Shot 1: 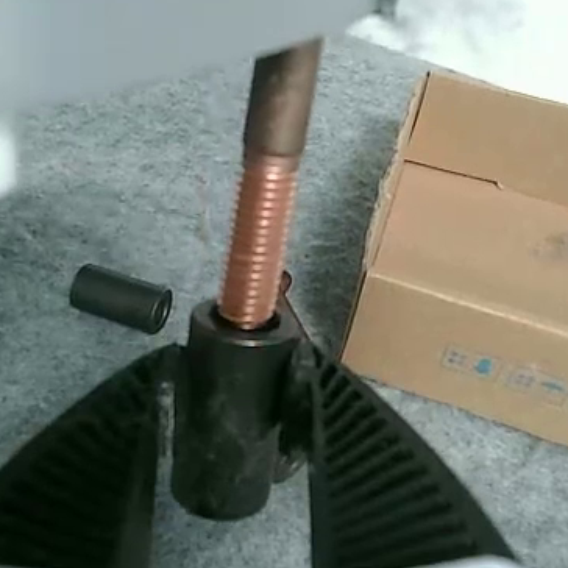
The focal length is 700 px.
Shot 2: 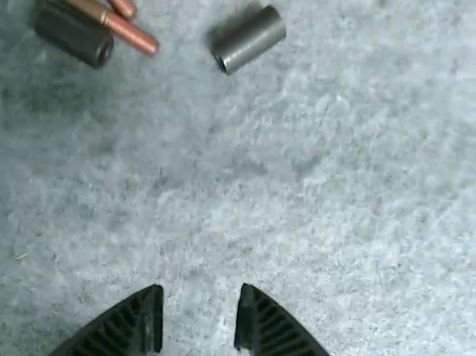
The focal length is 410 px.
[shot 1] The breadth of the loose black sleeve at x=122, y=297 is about 1.7 centimetres.
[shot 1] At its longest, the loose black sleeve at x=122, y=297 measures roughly 3.6 centimetres.
